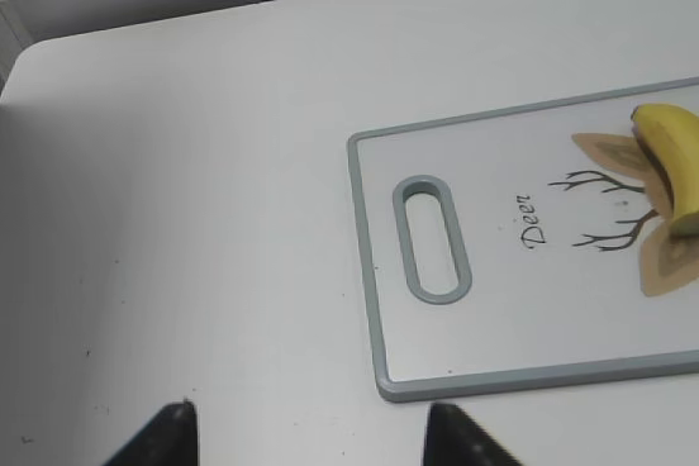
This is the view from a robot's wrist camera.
Prompt: how much do i slide the jaws over and up or down so they're lined up on the banana near 666,127
Response: To line the gripper up with the banana near 666,127, it should move 23.0cm right and 2.7cm up.

Prompt: I need the approach-axis distance from the fingertips to the banana near 666,127.
Response: Measured along the approach axis, the fingertips are short of the banana near 666,127 by 30.9cm.

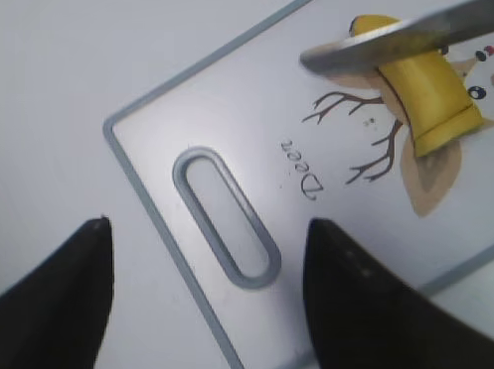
Prompt: I need the approach-axis distance from the fingertips to the banana near 439,108.
Response: Measured along the approach axis, the fingertips are short of the banana near 439,108 by 19.5cm.

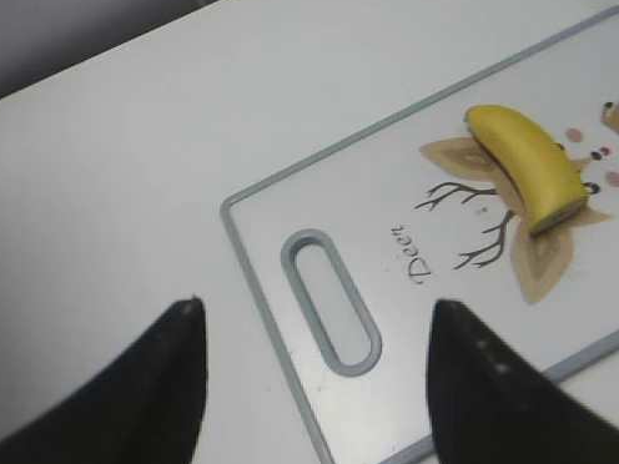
Prompt: I need the approach-axis distance from the fingertips to the banana near 534,161.
Response: Measured along the approach axis, the fingertips are short of the banana near 534,161 by 28.7cm.

